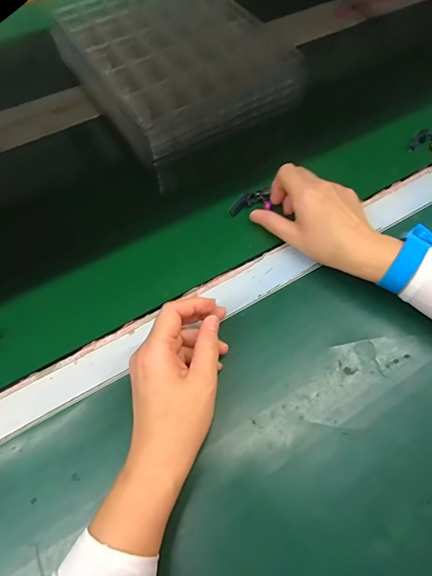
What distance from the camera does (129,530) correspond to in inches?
9.05

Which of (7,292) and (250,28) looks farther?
(7,292)

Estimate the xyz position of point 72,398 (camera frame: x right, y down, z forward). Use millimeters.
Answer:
(-122, 93, 317)

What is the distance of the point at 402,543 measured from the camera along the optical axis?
271 mm

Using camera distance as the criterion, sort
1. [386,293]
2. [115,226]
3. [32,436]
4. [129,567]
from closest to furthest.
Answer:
[129,567]
[32,436]
[386,293]
[115,226]

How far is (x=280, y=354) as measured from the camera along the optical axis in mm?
332

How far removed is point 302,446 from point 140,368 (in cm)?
14.5

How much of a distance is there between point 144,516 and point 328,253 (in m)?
0.257

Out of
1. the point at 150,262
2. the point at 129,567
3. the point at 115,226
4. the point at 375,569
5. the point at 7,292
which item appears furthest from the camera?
the point at 115,226

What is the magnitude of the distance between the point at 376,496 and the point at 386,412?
6.4 cm

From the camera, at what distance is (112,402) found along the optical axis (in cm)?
31.5

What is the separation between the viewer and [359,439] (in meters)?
0.299

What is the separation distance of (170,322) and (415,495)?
0.752 feet

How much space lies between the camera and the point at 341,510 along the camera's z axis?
0.282 meters

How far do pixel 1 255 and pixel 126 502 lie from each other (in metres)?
0.740

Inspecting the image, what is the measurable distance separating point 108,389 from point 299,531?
18.5 cm

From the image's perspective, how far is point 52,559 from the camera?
26.5 centimetres

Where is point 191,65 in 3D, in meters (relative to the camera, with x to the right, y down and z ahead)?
(-0.032, -0.293, 0.481)

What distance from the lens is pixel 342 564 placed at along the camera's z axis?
270 millimetres

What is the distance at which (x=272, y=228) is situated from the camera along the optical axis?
0.380m

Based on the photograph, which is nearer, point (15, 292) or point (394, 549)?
point (394, 549)

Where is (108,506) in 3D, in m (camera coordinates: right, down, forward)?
(-0.068, 0.139, 0.239)

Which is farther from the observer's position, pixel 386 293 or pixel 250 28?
pixel 250 28
